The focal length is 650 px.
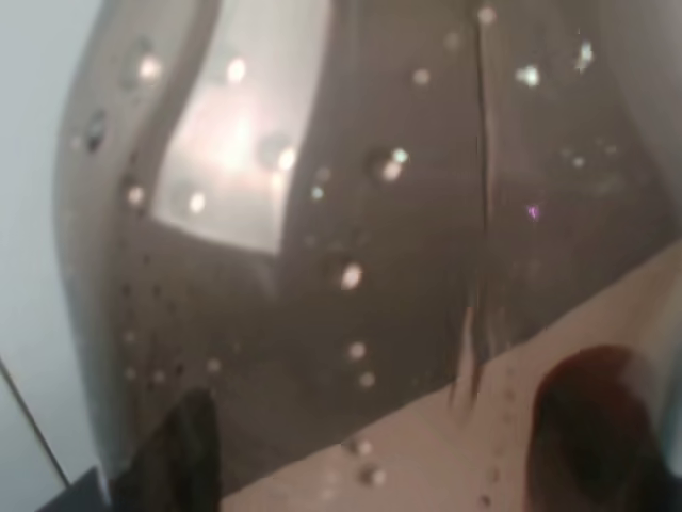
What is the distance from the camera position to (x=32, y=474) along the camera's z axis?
18.50 inches

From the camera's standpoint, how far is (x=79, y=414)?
46.2 centimetres
